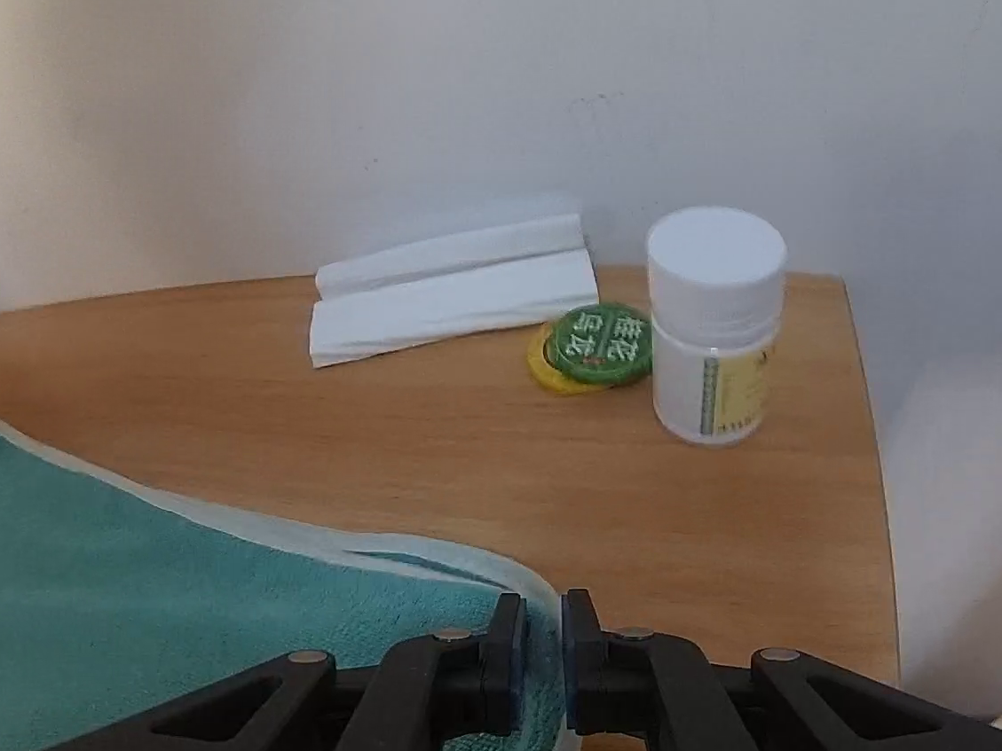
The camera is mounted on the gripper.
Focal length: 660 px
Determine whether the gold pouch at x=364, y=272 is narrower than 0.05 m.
I can't answer that: there isn't a gold pouch in the photo.

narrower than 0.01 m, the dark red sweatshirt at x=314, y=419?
I don't see a dark red sweatshirt.

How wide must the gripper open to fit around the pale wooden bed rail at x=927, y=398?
I can't tell, because I don't see any pale wooden bed rail.

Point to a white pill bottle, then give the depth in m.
x=714, y=321, 0.163 m

